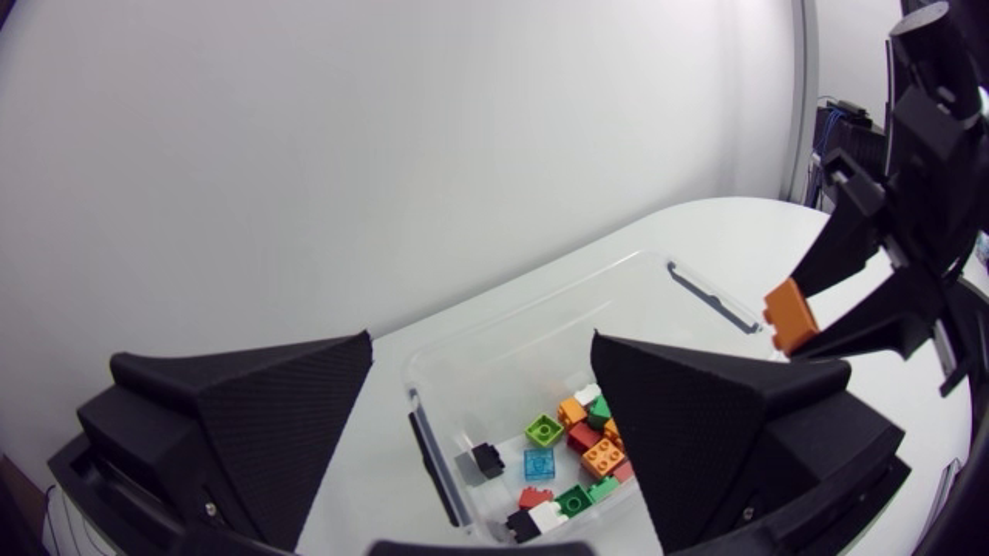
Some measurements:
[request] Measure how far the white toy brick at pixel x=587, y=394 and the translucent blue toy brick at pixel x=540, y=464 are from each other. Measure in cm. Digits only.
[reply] 9.8
